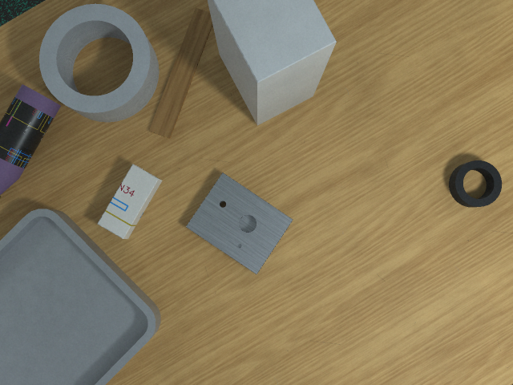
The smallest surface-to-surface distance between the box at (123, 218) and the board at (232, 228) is 48 mm.
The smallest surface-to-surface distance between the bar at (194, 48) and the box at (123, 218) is 39 mm.
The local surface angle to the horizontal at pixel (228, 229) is 0°.
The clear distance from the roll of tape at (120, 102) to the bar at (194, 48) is 10 mm.
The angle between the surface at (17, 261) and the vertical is 90°.
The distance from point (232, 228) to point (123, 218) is 110 mm.
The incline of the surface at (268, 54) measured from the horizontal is 0°.
